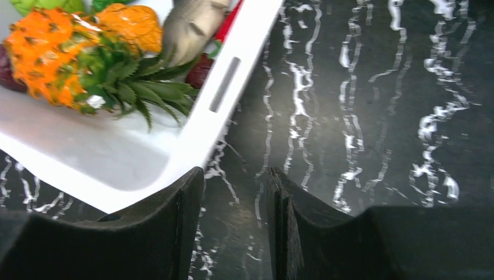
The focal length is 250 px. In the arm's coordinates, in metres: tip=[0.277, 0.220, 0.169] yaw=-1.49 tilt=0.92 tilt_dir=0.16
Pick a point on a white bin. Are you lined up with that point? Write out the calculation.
White bin: pixel (112, 145)
Going straight down, the gripper lands at: (251, 162)
Error right in the image ≈ -0.136 m
Error up in the image ≈ 0.019 m
Image right, in the arm's axes = (cos(yaw), sin(yaw)) = (cos(-1.49), sin(-1.49)) = (0.081, -0.997)
Image up, in the arm's axes = (-sin(yaw), cos(yaw)) = (0.997, 0.081)
Move = error right × image right + error up × image up = -0.136 × (0.081, -0.997) + 0.019 × (0.997, 0.081) = (0.008, 0.137) m
New position = tip + move = (0.277, 0.220) + (0.008, 0.137) = (0.285, 0.357) m
Distance to move = √(0.008² + 0.137²) = 0.137 m
Lined up (within 0.02 m)? 0.137 ≥ 0.02, so no
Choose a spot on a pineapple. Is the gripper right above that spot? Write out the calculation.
Pineapple: pixel (79, 68)
Going straight down, the gripper lands at: (251, 162)
Error right in the image ≈ -0.147 m
Error up in the image ≈ 0.086 m
Image right, in the arm's axes = (cos(yaw), sin(yaw)) = (cos(-1.49), sin(-1.49)) = (0.081, -0.997)
Image up, in the arm's axes = (-sin(yaw), cos(yaw)) = (0.997, 0.081)
Move = error right × image right + error up × image up = -0.147 × (0.081, -0.997) + 0.086 × (0.997, 0.081) = (0.074, 0.154) m
New position = tip + move = (0.277, 0.220) + (0.074, 0.154) = (0.351, 0.374) m
Distance to move = √(0.074² + 0.154²) = 0.171 m
Lined up (within 0.02 m)? 0.171 ≥ 0.02, so no
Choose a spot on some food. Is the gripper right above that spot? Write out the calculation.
Food: pixel (133, 20)
Going straight down, the gripper lands at: (251, 162)
Error right in the image ≈ -0.135 m
Error up in the image ≈ 0.165 m
Image right, in the arm's axes = (cos(yaw), sin(yaw)) = (cos(-1.49), sin(-1.49)) = (0.081, -0.997)
Image up, in the arm's axes = (-sin(yaw), cos(yaw)) = (0.997, 0.081)
Move = error right × image right + error up × image up = -0.135 × (0.081, -0.997) + 0.165 × (0.997, 0.081) = (0.154, 0.148) m
New position = tip + move = (0.277, 0.220) + (0.154, 0.148) = (0.431, 0.368) m
Distance to move = √(0.154² + 0.148²) = 0.214 m
Lined up (within 0.02 m)? 0.214 ≥ 0.02, so no
